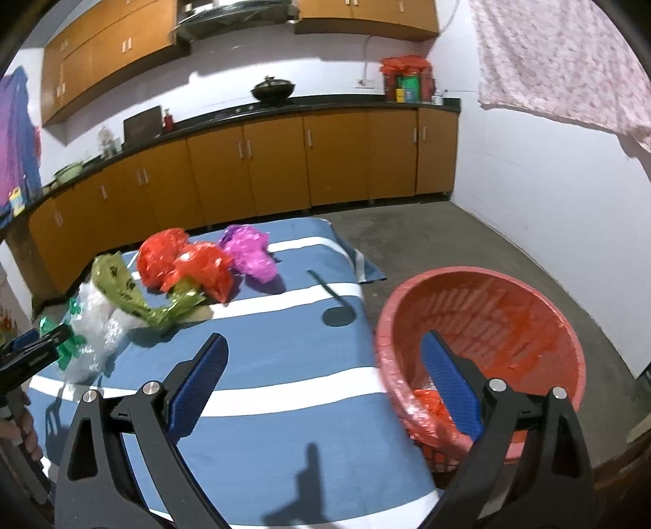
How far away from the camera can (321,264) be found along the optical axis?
35.8 centimetres

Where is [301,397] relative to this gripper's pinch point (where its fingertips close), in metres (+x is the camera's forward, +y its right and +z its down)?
(0.063, -0.022, 0.077)

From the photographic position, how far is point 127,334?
0.26 meters

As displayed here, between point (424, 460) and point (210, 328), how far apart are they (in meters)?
0.26

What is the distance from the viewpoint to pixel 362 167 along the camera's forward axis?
160.3 cm

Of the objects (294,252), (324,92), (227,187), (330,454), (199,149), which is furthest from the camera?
(324,92)

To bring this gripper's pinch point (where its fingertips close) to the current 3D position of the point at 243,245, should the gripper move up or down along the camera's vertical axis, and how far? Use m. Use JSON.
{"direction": "up", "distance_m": 0.062}

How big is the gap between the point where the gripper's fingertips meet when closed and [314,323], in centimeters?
13.9

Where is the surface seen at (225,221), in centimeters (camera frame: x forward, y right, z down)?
(163.2, -70.4, -30.2)

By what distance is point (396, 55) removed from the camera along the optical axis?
61.75 inches

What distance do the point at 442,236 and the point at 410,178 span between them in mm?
557

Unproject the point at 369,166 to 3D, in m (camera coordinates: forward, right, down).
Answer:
(1.605, 0.296, -0.673)

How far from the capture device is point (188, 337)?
0.842 ft

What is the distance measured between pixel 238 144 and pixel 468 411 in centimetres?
163.7

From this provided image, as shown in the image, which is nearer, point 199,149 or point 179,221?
point 199,149

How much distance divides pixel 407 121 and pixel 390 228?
77.2 centimetres

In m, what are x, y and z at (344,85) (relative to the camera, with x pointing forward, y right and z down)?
(1.695, 0.147, -1.495)

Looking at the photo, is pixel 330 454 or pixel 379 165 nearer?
pixel 330 454

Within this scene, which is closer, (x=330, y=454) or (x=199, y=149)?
(x=330, y=454)

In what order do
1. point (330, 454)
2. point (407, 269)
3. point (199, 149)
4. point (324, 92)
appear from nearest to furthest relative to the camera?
point (330, 454)
point (407, 269)
point (199, 149)
point (324, 92)

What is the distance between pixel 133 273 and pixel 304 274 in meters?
0.35

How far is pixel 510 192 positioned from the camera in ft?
3.94

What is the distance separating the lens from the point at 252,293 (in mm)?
317

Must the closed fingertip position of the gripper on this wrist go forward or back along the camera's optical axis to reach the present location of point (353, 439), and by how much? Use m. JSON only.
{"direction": "forward", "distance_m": 0.028}

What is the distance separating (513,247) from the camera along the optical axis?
1.25 meters

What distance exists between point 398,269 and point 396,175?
2.755ft

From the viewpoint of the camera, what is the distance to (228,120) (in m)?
1.26
